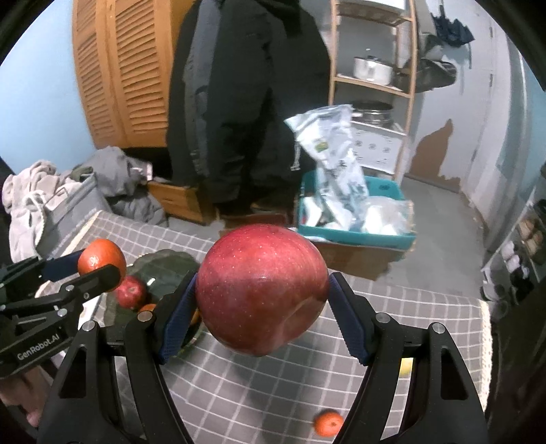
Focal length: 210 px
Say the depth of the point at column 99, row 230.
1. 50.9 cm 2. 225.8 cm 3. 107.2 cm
1
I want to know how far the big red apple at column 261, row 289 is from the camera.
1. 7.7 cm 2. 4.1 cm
1
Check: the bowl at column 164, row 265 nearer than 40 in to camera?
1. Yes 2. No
1
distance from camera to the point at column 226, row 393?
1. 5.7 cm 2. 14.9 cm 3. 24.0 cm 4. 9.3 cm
3
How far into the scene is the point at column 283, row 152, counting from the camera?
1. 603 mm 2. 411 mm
1
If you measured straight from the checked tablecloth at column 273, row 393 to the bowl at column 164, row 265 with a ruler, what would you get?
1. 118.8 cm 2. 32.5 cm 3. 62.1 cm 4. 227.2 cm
2
